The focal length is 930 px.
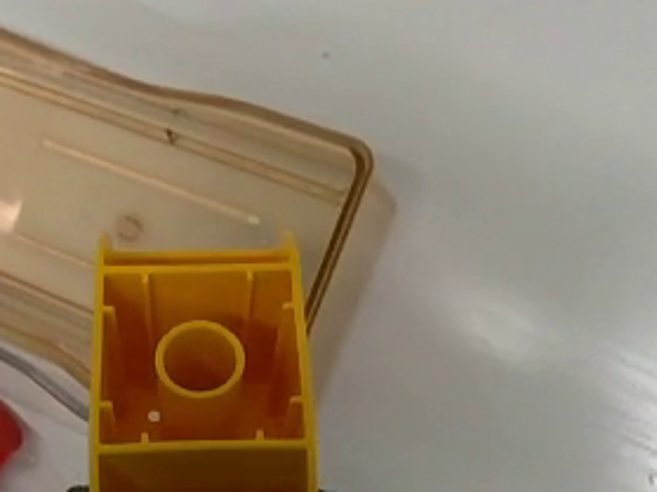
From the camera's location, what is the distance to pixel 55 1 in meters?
0.304

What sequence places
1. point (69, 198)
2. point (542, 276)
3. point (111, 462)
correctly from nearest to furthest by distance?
point (111, 462)
point (542, 276)
point (69, 198)

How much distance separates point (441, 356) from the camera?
26.7 centimetres

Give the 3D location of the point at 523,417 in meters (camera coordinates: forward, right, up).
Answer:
(0.261, 0.054, -0.048)

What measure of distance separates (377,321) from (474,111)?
0.064 metres

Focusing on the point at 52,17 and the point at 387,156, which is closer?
the point at 387,156

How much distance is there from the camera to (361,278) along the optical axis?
0.274 meters

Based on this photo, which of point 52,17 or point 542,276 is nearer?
point 542,276

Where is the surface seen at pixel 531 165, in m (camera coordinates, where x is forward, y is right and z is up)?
(0.268, 0.055, 0.021)

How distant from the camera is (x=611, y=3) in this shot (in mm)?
268

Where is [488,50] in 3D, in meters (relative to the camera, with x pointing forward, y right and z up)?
(0.274, 0.043, 0.053)

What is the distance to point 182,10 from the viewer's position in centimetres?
29.5

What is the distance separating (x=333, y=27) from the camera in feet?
0.931

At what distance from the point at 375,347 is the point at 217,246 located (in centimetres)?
5.7

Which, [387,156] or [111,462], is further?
[387,156]

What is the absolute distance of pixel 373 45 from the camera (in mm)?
281

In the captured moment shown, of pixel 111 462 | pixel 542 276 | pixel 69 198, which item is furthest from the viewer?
pixel 69 198

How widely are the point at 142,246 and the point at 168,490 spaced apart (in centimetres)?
16.6

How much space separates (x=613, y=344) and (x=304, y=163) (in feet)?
0.329

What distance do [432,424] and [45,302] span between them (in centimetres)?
12.7

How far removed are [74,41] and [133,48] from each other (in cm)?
2.1

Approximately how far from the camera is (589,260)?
10.32 inches

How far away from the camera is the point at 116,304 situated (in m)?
0.141
